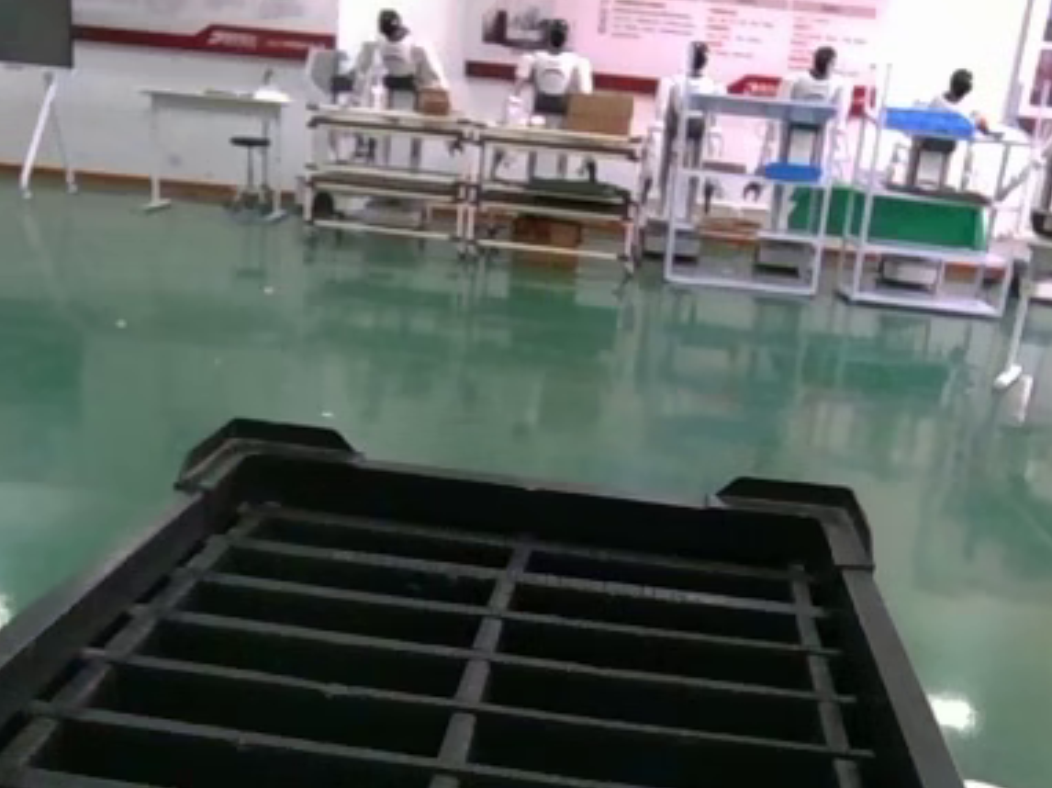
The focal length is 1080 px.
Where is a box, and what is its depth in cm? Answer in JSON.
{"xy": [604, 114], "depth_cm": 618.5}
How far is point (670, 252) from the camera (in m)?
6.006
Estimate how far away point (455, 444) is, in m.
3.260
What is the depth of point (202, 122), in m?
6.566
